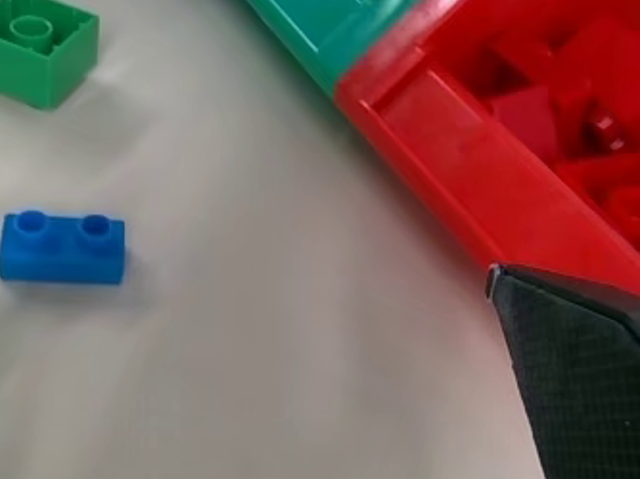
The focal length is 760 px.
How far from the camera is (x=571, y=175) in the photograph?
210 mm

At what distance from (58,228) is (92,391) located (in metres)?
0.042

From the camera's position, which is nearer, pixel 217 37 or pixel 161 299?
pixel 161 299

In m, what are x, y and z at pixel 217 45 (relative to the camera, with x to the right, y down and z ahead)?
(-0.038, -0.072, 0.277)

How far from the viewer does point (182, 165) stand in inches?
8.97

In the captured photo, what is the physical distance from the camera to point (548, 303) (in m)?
0.095

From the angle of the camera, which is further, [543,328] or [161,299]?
[161,299]

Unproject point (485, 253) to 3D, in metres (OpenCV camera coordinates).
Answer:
(0.041, 0.004, 0.202)

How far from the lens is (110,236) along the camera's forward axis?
181 millimetres

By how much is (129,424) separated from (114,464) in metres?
0.010

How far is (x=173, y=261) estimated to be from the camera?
199 mm

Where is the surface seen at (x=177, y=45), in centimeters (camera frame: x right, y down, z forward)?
(-5.2, -7.1, 27.2)

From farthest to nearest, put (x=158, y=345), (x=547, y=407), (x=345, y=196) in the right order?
(x=345, y=196) → (x=158, y=345) → (x=547, y=407)

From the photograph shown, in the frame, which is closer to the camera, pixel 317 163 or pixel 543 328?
pixel 543 328

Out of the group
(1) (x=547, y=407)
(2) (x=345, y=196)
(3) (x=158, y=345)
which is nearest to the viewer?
(1) (x=547, y=407)

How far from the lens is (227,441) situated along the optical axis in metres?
0.165

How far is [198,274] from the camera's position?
0.198m

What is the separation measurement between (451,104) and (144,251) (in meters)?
0.092

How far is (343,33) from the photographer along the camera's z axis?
0.235 meters

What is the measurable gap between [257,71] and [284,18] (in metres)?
0.024

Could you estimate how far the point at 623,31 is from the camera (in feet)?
0.786

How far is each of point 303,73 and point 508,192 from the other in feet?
0.335

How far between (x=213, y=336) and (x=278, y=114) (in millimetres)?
99
